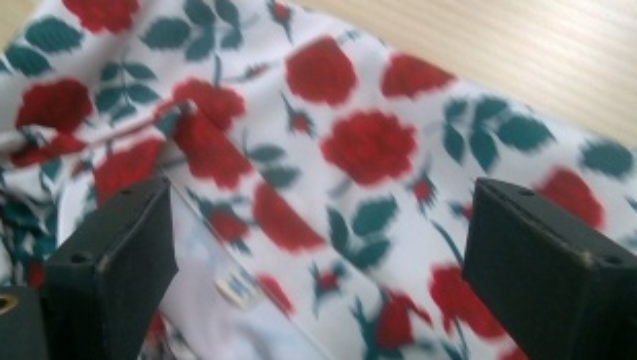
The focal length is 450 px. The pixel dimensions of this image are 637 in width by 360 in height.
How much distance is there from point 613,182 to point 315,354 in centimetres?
13.1

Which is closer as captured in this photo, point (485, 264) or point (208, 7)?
point (485, 264)

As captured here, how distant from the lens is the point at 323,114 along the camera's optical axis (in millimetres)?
189

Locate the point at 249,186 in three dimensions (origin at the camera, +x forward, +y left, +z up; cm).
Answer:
(17.7, 2.8, -0.2)

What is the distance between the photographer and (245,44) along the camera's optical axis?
0.201 m

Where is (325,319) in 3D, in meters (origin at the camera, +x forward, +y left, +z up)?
(0.156, -0.002, -0.048)

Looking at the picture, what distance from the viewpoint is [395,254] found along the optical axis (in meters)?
0.170

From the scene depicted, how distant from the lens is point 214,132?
0.181m

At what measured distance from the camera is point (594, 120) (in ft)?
0.671

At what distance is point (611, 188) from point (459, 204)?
2.24 inches

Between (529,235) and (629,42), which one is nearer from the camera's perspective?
(529,235)

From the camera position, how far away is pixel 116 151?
0.534ft

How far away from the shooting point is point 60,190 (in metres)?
0.157

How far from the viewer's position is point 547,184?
0.180m

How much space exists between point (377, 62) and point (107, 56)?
0.381 feet

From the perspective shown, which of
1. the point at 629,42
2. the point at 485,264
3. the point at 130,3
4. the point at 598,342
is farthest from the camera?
the point at 629,42

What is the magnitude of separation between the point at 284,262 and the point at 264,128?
57 mm

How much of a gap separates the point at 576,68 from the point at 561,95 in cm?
2.0

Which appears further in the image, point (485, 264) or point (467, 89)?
point (467, 89)

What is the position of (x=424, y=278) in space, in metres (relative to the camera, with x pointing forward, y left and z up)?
(0.165, -0.038, -0.036)

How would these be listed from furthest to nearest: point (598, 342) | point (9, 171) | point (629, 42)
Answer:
point (629, 42)
point (9, 171)
point (598, 342)

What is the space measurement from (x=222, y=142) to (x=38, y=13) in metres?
0.092

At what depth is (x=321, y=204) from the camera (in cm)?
17.8
